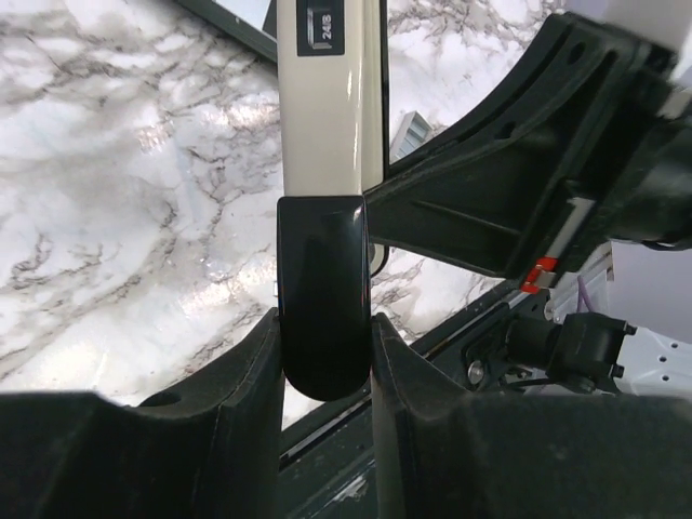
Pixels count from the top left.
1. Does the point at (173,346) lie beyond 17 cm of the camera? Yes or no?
Yes
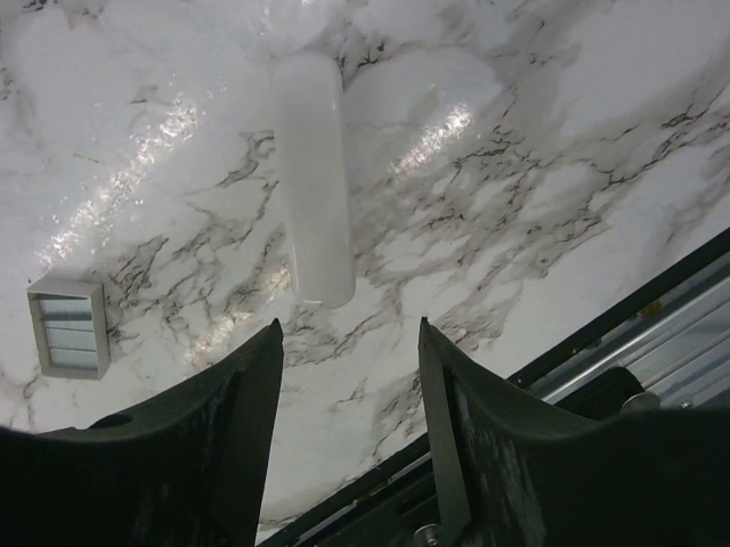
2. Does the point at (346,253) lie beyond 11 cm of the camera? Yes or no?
Yes
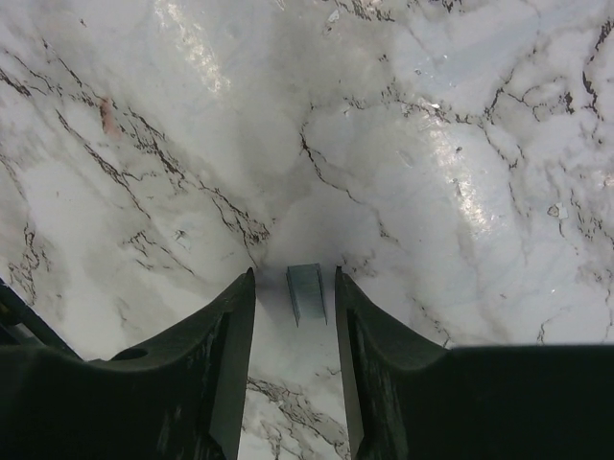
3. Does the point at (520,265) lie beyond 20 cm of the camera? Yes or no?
No
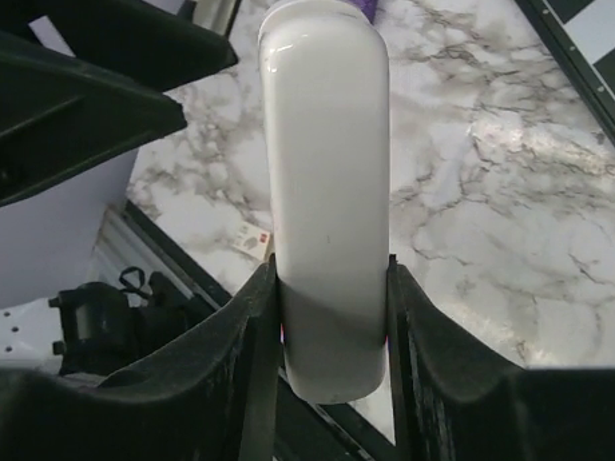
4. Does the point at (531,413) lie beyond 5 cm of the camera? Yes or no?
No
